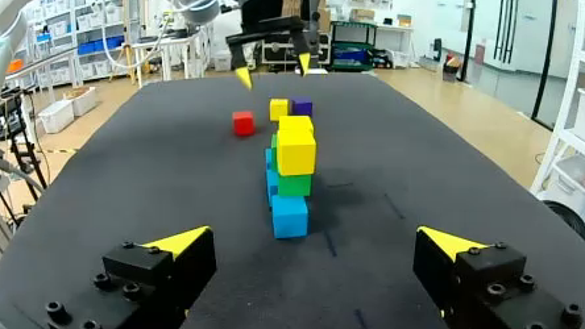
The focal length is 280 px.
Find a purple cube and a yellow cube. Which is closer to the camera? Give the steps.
Purple cube: at (299, 107), depth ≈ 49.5 cm
Yellow cube: at (297, 144), depth ≈ 22.6 cm
Compare the depths: 22.6 < 49.5
Answer: yellow cube
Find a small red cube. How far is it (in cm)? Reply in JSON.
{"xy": [244, 120], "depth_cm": 42.1}
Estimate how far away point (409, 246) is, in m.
0.239
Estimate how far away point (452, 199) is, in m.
0.305
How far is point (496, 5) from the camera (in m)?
3.201
